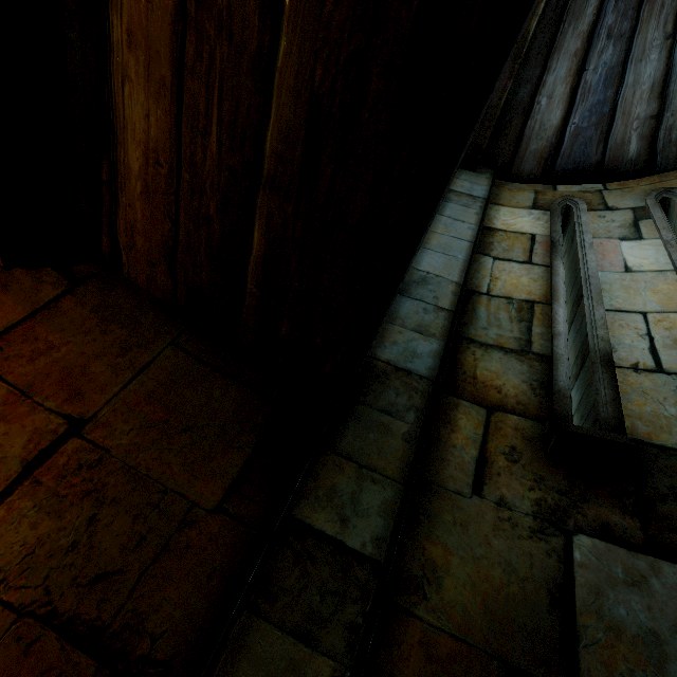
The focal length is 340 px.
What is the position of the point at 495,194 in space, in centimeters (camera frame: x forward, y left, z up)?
(450, -209, 192)

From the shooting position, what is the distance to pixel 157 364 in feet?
6.63

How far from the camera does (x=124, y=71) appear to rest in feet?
4.08

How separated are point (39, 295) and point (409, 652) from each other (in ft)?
8.50

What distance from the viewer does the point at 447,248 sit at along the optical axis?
330 centimetres

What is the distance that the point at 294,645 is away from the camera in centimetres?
132

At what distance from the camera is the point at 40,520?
1481mm

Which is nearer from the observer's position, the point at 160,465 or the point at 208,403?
the point at 160,465

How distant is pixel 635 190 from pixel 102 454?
5748 mm

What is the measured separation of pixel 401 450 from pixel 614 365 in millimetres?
1638

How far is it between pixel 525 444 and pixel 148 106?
8.24ft

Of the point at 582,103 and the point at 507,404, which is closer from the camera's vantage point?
the point at 507,404

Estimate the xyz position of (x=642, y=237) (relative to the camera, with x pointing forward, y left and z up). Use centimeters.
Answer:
(334, -300, 100)

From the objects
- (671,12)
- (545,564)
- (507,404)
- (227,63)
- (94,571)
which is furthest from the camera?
(671,12)

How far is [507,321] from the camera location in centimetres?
280

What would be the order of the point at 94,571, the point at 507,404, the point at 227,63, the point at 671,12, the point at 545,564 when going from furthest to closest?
the point at 671,12, the point at 507,404, the point at 545,564, the point at 94,571, the point at 227,63

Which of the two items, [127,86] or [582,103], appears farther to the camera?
[582,103]

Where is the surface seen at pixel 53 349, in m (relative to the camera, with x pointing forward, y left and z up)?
(1.84, 1.55, -0.06)

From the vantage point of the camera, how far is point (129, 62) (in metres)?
1.21

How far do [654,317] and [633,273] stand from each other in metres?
0.63

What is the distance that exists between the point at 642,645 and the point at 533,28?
502cm

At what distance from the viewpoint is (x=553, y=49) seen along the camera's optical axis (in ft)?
12.3

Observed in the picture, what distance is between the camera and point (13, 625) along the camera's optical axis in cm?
129
